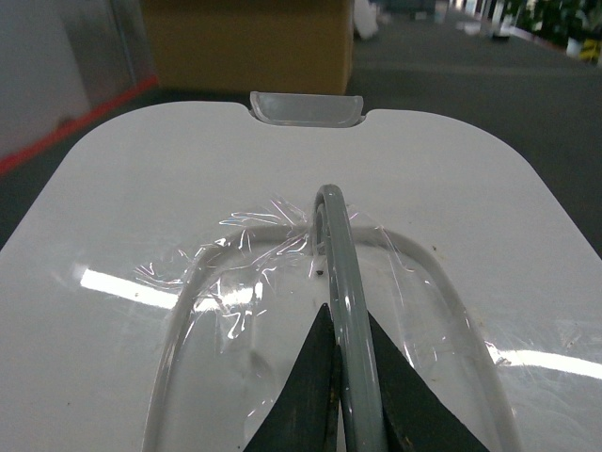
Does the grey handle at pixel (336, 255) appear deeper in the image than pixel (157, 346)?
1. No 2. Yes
1.

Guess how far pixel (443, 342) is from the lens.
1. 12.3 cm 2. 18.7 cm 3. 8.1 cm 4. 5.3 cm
1.

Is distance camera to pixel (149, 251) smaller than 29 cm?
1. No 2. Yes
2.

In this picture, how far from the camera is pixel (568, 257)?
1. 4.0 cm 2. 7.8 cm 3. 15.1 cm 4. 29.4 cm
3.

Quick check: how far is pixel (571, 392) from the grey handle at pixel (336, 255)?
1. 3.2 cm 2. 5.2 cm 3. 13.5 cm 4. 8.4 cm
4.

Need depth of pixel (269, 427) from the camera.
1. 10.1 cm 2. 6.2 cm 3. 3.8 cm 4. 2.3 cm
2.

